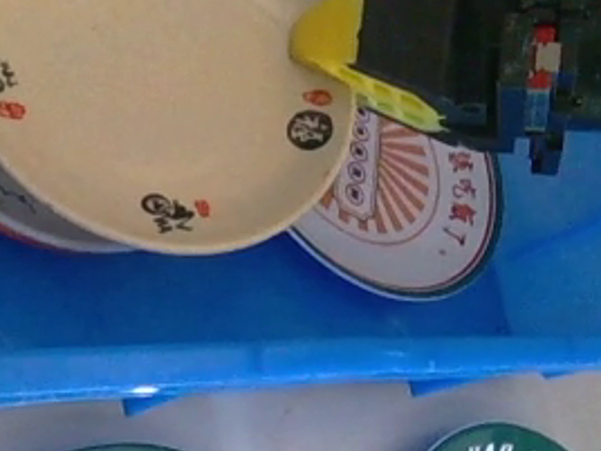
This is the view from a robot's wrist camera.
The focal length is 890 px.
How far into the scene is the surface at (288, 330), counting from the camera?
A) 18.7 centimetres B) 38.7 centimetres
B) 38.7 centimetres
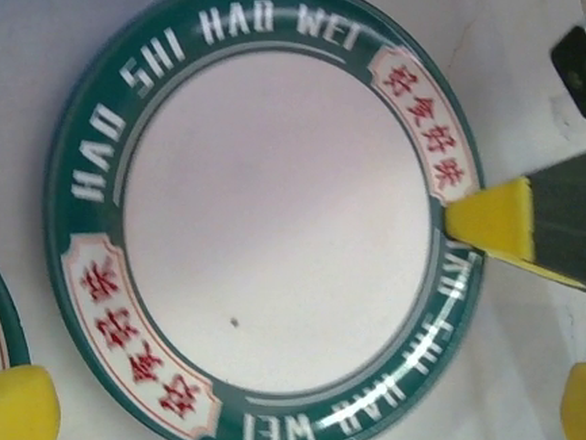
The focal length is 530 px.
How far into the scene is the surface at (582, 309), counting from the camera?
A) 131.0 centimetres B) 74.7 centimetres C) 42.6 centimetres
C) 42.6 centimetres
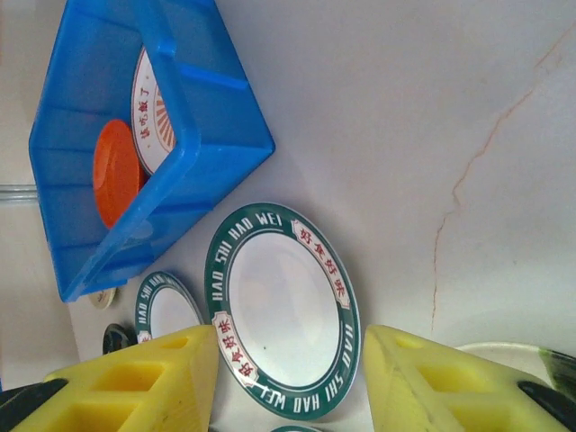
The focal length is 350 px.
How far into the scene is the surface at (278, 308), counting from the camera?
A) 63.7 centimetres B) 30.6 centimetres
B) 30.6 centimetres
